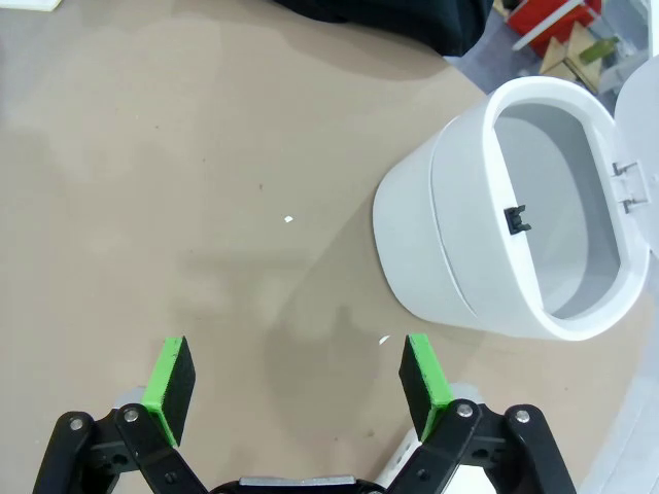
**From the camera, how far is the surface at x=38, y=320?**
Its depth is about 20.4 cm.

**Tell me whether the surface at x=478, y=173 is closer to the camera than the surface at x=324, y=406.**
Yes

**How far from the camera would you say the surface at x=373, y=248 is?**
Somewhere near 26.7 cm.

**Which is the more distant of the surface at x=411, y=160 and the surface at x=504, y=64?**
The surface at x=504, y=64 is more distant.

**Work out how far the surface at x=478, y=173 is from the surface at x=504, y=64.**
Approximately 173.4 cm.

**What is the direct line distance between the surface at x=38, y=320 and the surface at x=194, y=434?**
Around 13.8 cm, point to point.

